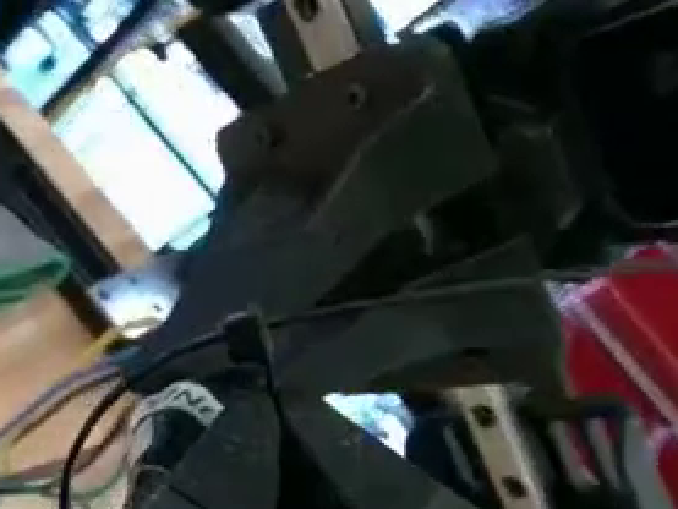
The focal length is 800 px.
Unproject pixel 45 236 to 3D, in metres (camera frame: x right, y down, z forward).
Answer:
(-0.235, -0.015, 0.606)

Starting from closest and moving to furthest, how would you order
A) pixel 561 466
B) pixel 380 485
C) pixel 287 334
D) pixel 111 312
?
pixel 380 485 < pixel 287 334 < pixel 561 466 < pixel 111 312

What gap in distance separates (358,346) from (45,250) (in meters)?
0.404

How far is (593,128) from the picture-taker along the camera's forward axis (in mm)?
191

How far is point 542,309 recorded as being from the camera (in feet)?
0.638

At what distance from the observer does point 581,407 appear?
23.0cm

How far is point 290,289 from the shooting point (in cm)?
17.5

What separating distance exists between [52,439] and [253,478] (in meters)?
0.465

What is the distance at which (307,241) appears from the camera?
177 millimetres

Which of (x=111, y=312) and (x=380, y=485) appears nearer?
(x=380, y=485)

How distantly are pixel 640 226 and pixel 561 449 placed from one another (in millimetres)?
73

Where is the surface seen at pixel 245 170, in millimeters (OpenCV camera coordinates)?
(-24, -21, 201)

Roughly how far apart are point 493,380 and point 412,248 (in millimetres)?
36

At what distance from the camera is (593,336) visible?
8.436ft

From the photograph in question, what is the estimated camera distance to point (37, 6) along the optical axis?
2487 millimetres

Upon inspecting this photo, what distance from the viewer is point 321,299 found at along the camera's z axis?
180 millimetres

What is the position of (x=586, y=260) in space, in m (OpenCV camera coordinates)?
(0.054, 0.002, 0.194)

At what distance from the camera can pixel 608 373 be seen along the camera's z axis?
2549mm

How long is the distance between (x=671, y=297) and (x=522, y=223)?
251.6 cm

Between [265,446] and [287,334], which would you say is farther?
[287,334]

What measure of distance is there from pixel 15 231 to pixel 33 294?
0.211 ft

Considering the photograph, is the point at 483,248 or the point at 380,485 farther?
the point at 483,248

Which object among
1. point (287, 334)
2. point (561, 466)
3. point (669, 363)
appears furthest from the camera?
point (669, 363)
